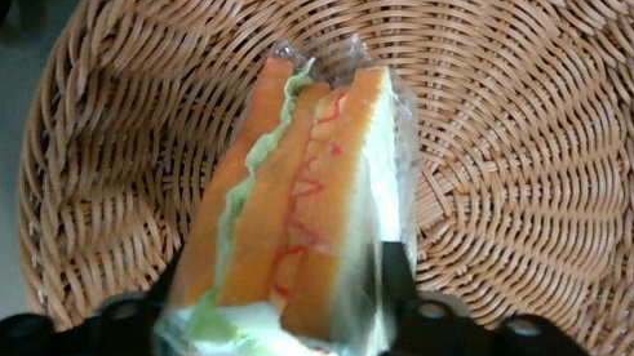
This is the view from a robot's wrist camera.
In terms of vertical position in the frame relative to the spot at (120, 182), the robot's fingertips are further down.
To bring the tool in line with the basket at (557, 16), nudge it right.
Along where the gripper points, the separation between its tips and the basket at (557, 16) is 7.4 cm.
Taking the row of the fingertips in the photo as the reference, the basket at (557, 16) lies above it.
